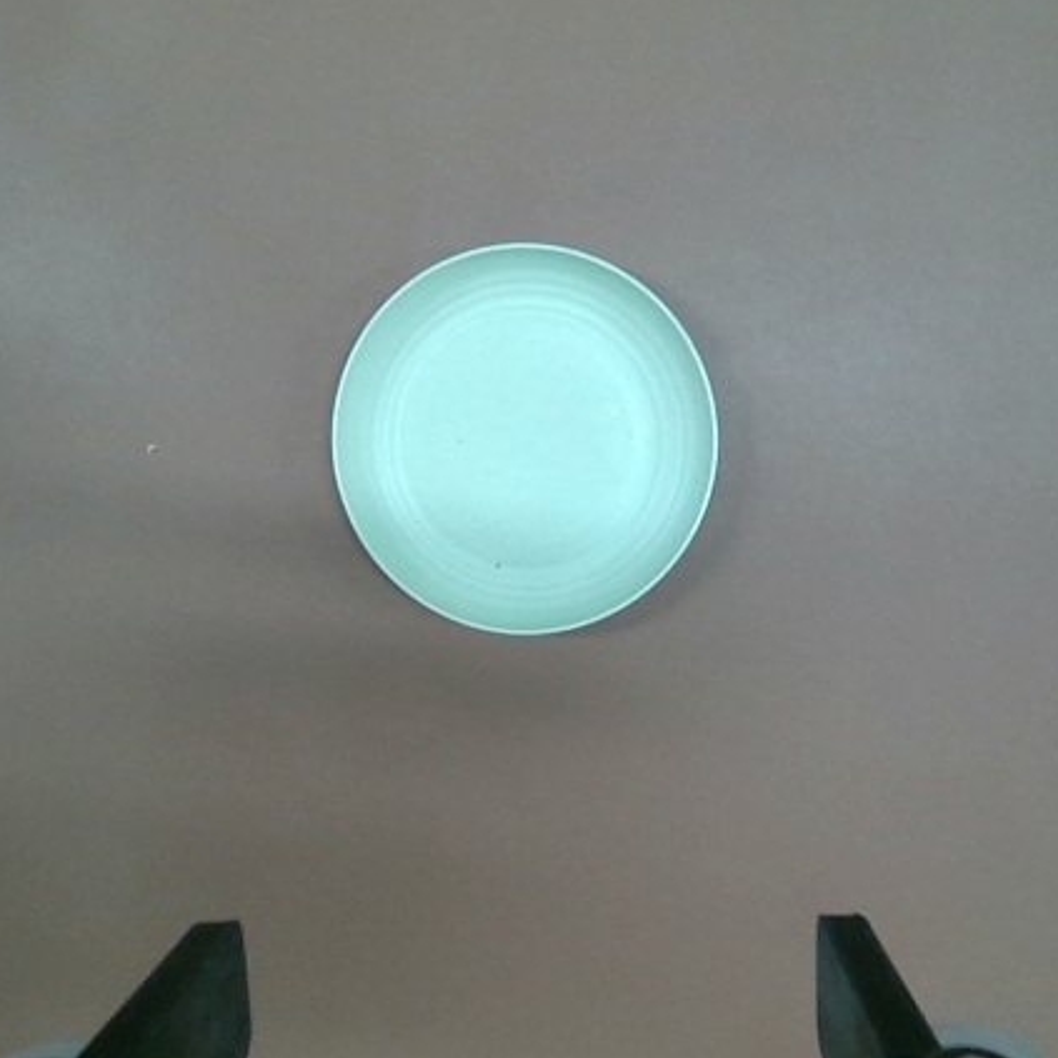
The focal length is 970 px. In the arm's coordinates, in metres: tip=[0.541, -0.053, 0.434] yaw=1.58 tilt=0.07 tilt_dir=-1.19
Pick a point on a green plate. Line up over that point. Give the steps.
Green plate: at (526, 423)
Spot straight below the gripper: (618, 584)
Error right in the picture ≈ -0.054 m
Error up in the picture ≈ 0.096 m
Picture right, in the arm's axes = (cos(yaw), sin(yaw)) = (cos(1.58), sin(1.58)) = (-0.009, 1.000)
Picture up, in the arm's axes = (-sin(yaw), cos(yaw)) = (-1.000, -0.009)
Move = error right × picture right + error up × picture up = -0.054 × (-0.009, 1.000) + 0.096 × (-1.000, -0.009) = (-0.096, -0.055) m
New position = tip + move = (0.541, -0.053) + (-0.096, -0.055) = (0.445, -0.108) m
Distance to move = √((-0.096)² + (-0.055)²) = 0.111 m
Lined up before moving (within 0.02 m)? 0.111 ≥ 0.02, so no
